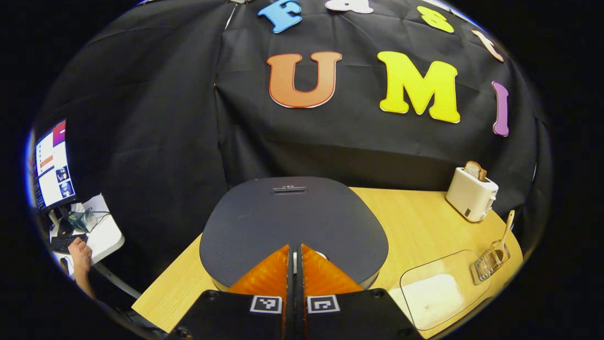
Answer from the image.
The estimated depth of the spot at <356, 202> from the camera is 21.5 cm.
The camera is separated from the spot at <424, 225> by 39.5 cm.
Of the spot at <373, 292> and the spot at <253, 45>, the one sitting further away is the spot at <253, 45>.
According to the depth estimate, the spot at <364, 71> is 50.8 cm from the camera.
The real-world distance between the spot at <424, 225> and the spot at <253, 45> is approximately 103.3 cm.
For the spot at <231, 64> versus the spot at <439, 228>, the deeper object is the spot at <231, 64>.
